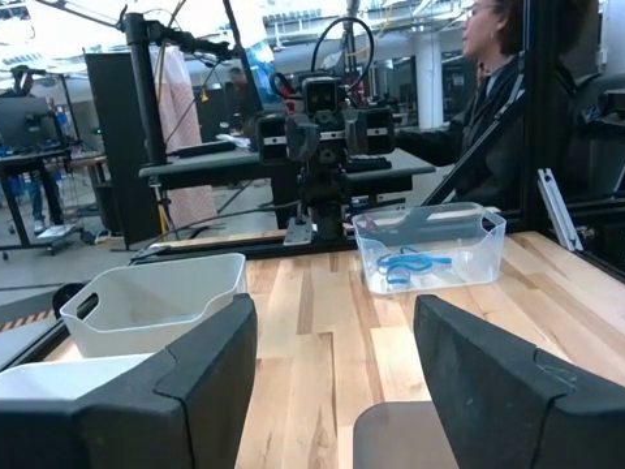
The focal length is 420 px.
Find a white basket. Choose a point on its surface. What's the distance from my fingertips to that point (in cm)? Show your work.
Where the fingertips would meet: pixel (338, 312), depth ≈ 11.0 cm
White basket: pixel (152, 300), depth ≈ 57.8 cm
Forward = object depth - fingertip depth = 57.8 - 11.0 = 46.8 cm
Right of the fingertips ≈ -21.1 cm
Down from the fingertips ≈ 6.6 cm
Total distance = sqrt(forward^2 + right^2 + down^2) = sqrt(46.8^2 + (-21.1)^2 + 6.6^2) = 51.8 cm
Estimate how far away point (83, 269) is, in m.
3.590
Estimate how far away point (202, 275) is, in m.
0.580
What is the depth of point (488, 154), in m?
0.737
